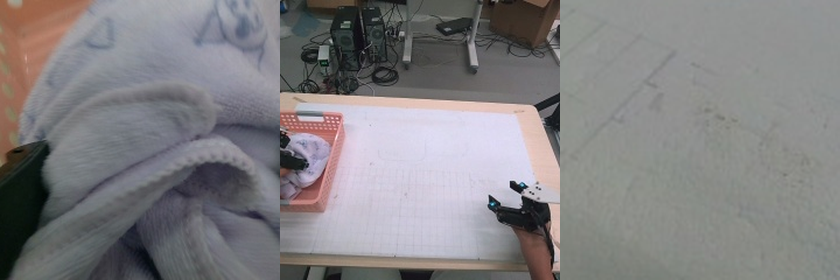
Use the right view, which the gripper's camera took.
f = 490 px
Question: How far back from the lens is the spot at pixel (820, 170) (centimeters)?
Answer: 18 centimeters.

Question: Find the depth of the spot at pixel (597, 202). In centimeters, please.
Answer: 16 centimeters.

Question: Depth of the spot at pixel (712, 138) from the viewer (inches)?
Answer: 7 inches.

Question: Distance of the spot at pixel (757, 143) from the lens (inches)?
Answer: 7 inches.

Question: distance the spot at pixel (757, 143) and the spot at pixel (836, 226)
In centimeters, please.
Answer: 4 centimeters.

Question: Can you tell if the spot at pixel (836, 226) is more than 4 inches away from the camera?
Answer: Yes.

